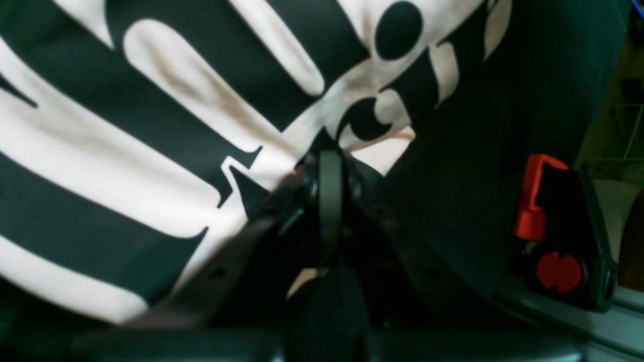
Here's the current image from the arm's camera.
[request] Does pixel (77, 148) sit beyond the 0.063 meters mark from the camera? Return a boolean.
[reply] true
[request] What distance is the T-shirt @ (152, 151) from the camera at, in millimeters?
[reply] 102 millimeters
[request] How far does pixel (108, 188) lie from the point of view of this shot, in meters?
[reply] 0.096 meters
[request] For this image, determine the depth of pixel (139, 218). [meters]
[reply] 0.101 meters
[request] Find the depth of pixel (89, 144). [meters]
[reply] 0.093 meters
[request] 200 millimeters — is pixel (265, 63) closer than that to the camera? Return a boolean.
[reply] true
